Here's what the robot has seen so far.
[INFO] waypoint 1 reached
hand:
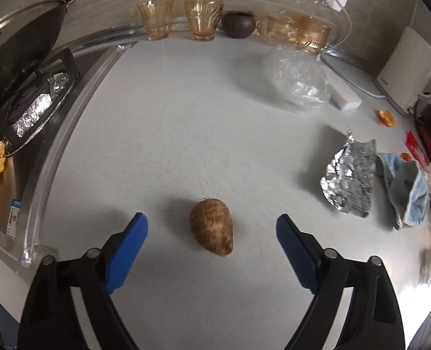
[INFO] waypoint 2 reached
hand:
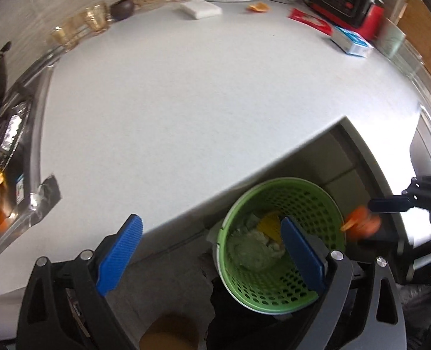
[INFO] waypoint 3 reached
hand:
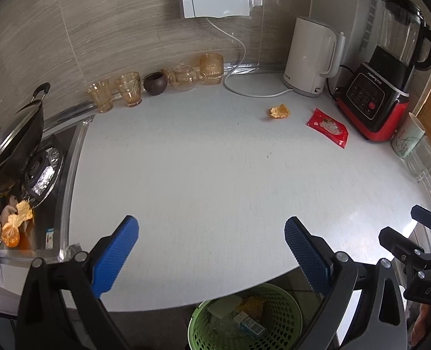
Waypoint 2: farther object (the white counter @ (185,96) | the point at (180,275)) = the point at (180,275)
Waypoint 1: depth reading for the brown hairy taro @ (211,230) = 0.108 m
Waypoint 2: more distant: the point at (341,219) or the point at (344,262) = the point at (341,219)
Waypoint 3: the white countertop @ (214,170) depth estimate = 0.338 m
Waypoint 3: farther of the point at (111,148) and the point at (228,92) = the point at (228,92)
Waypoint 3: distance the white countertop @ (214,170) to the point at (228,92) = 0.281 m
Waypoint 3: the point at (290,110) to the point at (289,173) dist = 0.216 m
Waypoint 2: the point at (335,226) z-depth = 0.315 m
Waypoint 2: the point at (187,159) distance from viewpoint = 0.175 m
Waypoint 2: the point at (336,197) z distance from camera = 0.304 m
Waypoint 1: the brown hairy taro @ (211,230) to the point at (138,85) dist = 0.213 m
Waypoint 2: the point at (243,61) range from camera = 0.221 m
